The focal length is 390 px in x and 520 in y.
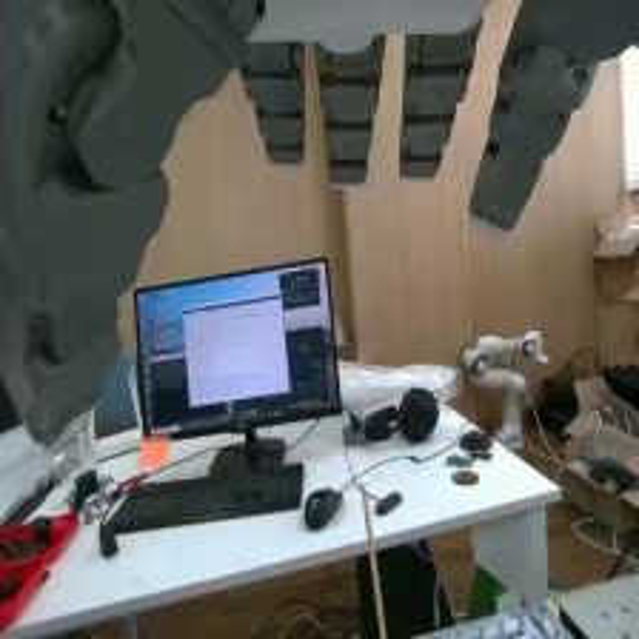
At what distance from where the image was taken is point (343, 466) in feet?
2.773

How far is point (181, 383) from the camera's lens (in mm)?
1009

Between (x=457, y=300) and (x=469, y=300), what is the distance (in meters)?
0.083

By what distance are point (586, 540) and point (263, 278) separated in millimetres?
1773

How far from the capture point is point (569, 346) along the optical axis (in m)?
2.739

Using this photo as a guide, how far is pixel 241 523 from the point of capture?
2.390 feet

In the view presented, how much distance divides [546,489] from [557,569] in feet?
4.339

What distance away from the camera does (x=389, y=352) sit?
8.627ft

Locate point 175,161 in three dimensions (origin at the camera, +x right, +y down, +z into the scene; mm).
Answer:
(-991, -792, 2600)

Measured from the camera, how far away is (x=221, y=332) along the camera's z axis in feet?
3.359

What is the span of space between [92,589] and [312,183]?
2330 millimetres

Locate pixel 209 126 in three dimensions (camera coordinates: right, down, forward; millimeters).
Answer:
(-763, -966, 2607)

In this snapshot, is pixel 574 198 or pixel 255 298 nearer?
pixel 255 298

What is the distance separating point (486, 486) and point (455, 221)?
2150 mm

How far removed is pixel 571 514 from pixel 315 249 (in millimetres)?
1883

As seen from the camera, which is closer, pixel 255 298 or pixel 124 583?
pixel 124 583

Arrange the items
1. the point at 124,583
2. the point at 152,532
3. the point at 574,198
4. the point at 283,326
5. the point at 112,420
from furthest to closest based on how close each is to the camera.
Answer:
the point at 574,198 > the point at 112,420 > the point at 283,326 > the point at 152,532 > the point at 124,583

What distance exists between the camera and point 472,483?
0.716 m

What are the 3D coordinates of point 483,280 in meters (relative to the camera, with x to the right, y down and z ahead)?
(1.093, -0.193, 2.667)

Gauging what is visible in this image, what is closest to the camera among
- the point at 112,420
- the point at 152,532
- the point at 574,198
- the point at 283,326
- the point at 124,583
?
the point at 124,583

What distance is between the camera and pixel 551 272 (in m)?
2.687

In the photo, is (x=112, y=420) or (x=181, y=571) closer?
(x=181, y=571)

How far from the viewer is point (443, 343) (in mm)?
2665
